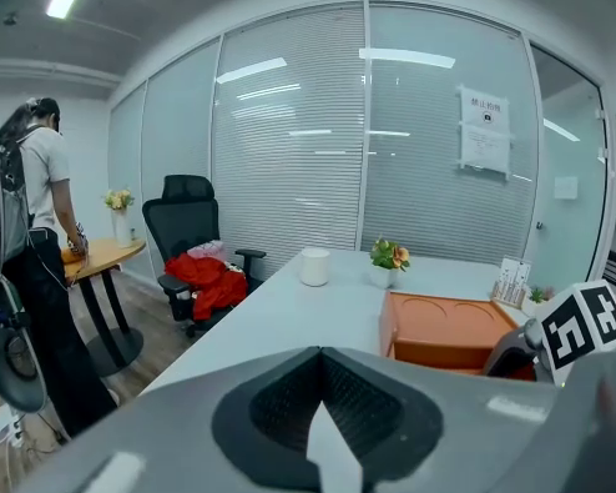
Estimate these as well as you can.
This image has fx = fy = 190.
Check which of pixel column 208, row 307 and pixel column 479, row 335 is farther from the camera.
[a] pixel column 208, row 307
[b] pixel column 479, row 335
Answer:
a
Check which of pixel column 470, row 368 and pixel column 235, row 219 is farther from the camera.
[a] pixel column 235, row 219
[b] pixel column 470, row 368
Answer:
a
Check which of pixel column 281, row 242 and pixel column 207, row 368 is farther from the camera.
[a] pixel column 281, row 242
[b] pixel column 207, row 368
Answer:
a
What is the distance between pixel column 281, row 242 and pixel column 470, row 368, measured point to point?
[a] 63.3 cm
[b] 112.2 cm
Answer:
b
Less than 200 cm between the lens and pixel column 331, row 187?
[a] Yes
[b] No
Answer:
a
